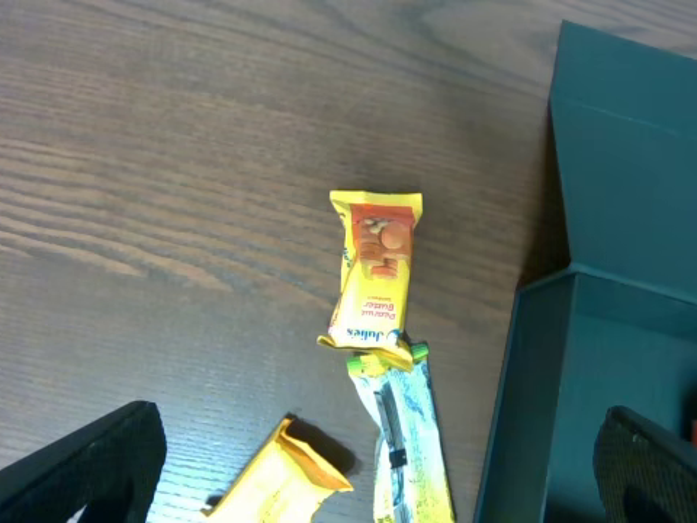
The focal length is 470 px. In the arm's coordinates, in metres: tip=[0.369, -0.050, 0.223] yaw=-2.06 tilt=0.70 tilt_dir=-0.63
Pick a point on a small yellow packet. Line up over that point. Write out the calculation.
Small yellow packet: at (280, 488)
Spot straight below the gripper: (332, 391)
Offset right in the image ≈ -0.029 m
Offset up in the image ≈ -0.055 m
Image right, in the arm's axes = (cos(yaw), sin(yaw)) = (cos(-2.06), sin(-2.06)) = (-0.470, -0.883)
Image up, in the arm's axes = (-sin(yaw), cos(yaw)) = (0.883, -0.470)
Move = offset right × image right + offset up × image up = -0.029 × (-0.470, -0.883) + (-0.055) × (0.883, -0.470) = (-0.035, 0.051) m
Target = tip + move = (0.369, -0.050) + (-0.035, 0.051) = (0.334, 0.001) m
Length of the move = √((-0.035)² + 0.051²) = 0.062 m
Lined up to begin with (within 0.02 m)? 0.062 ≥ 0.02, so no
